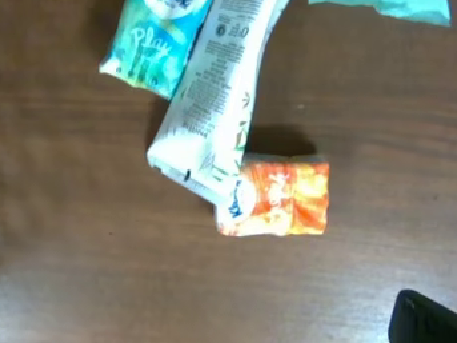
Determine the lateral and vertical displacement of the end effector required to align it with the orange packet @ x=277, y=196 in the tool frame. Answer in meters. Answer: right: 0.065 m, down: 0.074 m
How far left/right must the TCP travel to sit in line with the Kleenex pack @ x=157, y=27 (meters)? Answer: left: 0.014 m
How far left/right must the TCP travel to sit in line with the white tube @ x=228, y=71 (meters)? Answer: right: 0.028 m
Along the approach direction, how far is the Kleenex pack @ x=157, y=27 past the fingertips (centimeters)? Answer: 20.7 cm
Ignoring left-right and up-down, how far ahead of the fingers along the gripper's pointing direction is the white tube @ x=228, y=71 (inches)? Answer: 7.3 in
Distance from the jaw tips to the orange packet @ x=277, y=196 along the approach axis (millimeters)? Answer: 181 mm
